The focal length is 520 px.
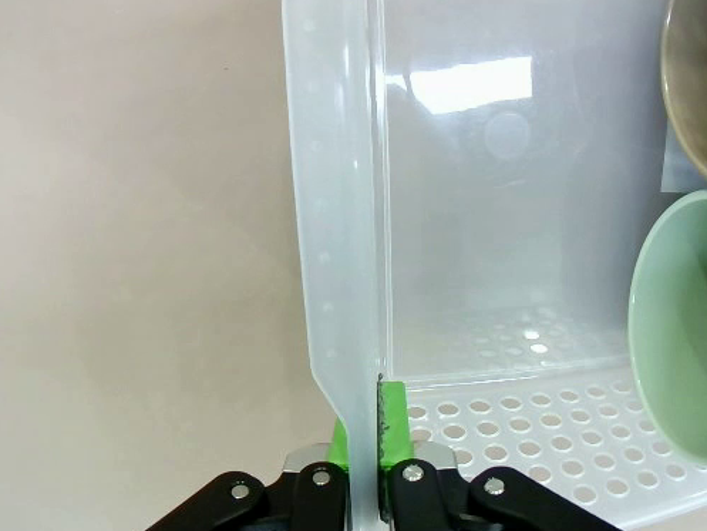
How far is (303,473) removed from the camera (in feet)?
0.34

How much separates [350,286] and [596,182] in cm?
13.5

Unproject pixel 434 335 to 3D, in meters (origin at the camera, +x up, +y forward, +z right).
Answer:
(-0.029, 0.211, 0.034)

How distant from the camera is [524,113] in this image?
7.18 inches

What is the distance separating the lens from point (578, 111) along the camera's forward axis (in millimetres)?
182

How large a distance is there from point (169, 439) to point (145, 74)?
17.2 centimetres

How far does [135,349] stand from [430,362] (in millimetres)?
132

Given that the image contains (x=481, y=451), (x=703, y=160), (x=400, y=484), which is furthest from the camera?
(x=481, y=451)

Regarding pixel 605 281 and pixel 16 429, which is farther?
pixel 16 429

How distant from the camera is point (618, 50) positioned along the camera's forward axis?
0.17m

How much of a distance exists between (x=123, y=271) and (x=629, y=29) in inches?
9.17

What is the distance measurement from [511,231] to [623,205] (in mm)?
52

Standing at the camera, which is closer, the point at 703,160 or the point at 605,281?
the point at 703,160

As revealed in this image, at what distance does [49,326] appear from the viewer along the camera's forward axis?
8.62 inches

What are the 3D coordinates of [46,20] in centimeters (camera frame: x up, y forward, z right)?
(9.8, 16.5, -12.4)

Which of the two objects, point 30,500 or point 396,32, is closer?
point 396,32

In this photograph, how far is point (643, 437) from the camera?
177 millimetres

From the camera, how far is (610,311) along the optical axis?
0.21 metres

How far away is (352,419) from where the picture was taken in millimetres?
110

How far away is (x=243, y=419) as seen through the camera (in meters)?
0.23

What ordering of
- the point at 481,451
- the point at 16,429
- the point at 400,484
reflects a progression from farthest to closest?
the point at 16,429
the point at 481,451
the point at 400,484

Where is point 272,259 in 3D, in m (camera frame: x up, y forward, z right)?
(0.002, 0.199, -0.032)

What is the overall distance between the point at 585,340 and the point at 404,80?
0.444 ft
